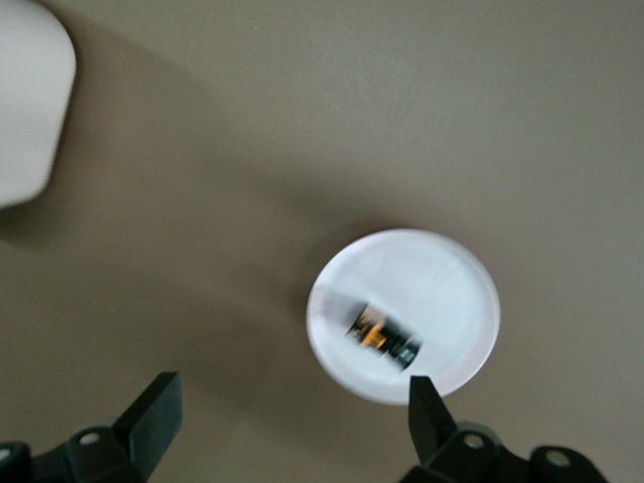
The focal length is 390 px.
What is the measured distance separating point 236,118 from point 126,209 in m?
0.16

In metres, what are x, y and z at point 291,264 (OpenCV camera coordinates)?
(-0.034, 0.021, 0.403)

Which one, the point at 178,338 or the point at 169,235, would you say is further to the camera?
the point at 178,338

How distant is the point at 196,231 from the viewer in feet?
1.34

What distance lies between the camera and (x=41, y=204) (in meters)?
0.42

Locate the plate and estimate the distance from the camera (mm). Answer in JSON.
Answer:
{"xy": [443, 272], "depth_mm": 383}

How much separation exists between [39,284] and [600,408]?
24.85 inches

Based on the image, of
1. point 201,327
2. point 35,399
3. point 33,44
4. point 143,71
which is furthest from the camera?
point 35,399

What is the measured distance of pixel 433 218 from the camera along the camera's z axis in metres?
0.37

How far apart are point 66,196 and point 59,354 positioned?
7.84 inches

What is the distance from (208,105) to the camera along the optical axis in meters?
0.37

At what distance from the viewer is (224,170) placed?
1.272 ft

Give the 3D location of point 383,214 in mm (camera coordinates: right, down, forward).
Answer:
(57, -28, 378)

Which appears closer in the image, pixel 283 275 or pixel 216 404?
pixel 283 275

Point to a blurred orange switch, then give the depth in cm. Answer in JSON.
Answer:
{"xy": [383, 337], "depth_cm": 37.0}

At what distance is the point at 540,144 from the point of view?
0.34 metres

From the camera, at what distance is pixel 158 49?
36.7 centimetres

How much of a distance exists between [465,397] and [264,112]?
36.1 centimetres

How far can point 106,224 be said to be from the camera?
0.42 metres
